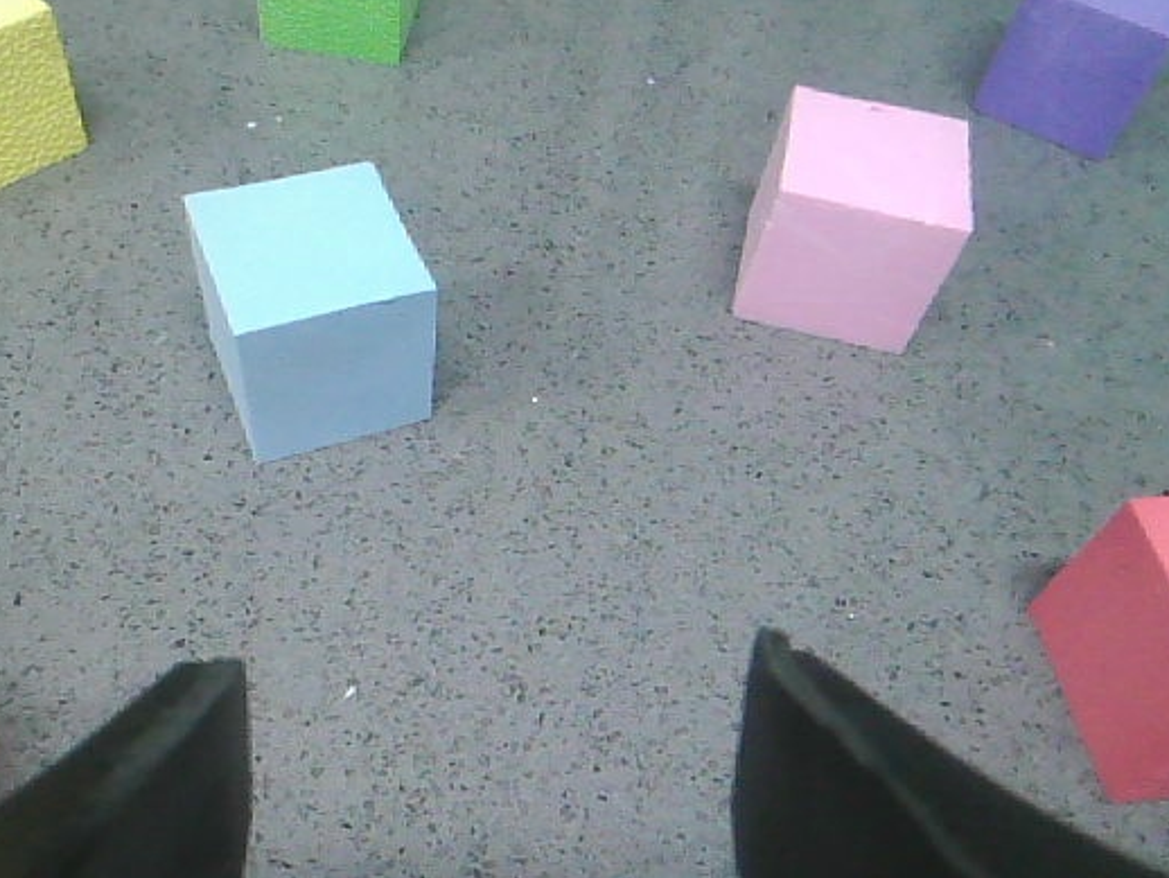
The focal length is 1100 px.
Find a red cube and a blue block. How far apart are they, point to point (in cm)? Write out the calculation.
Red cube: pixel (1147, 655), depth: about 29.0 cm
Blue block: pixel (314, 303), depth: about 31.2 cm
Gap across the image: about 24.0 cm
Depth gap = 31.2 - 29.0 = 2.2 cm
Total distance = sqrt(gap across the image^2 + depth gap^2) = sqrt(24.0^2 + 2.2^2) = 24.1 cm
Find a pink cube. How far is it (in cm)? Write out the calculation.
Pixel: (856, 215)
Opposite edges: (833, 338), (887, 105)
Span in the image = sqrt((887 - 833)^2 + (338 - 105)^2) = 239 px
Actual span: about 8.2 cm
Depth = focal length * actual span / span in the image = 1100 * 8.2 / 239 = 37.7 cm
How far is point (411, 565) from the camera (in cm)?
33.4
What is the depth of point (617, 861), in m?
0.287
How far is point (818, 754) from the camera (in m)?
0.097
